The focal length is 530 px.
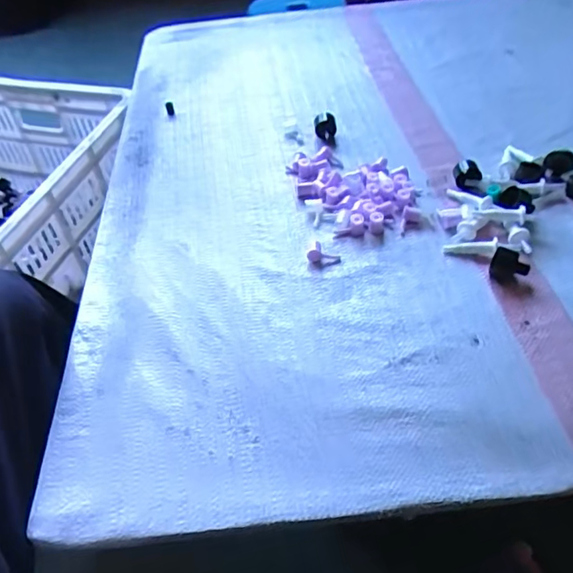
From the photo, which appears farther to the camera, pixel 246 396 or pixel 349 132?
pixel 349 132

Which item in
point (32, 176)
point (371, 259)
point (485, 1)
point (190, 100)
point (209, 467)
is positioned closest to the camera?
point (209, 467)

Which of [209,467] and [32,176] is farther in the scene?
[32,176]

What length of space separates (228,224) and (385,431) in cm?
31.2

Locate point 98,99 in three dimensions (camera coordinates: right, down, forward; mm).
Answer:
(-323, -321, 903)

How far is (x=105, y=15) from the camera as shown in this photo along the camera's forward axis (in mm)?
1898

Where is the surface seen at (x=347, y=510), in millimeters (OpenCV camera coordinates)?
(47, 172, 403)

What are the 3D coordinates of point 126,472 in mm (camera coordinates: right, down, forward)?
(-133, 155, 438)

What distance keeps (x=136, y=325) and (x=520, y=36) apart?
767mm

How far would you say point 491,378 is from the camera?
1.532 ft

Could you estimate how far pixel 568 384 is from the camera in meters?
0.455

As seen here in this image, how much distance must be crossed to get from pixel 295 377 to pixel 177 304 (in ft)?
0.512

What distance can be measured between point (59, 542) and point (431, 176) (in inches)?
21.69

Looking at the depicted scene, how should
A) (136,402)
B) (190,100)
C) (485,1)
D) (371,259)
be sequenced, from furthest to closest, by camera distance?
(485,1), (190,100), (371,259), (136,402)

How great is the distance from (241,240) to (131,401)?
0.735 ft

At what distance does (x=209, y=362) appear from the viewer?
1.647 feet

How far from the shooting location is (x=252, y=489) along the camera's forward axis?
0.419 meters

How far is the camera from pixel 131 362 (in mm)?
510

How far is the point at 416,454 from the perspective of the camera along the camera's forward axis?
427mm

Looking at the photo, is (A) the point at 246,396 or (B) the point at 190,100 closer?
(A) the point at 246,396

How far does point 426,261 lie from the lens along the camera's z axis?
569 mm

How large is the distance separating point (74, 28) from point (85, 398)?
1.810 m

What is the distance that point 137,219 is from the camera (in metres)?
0.653
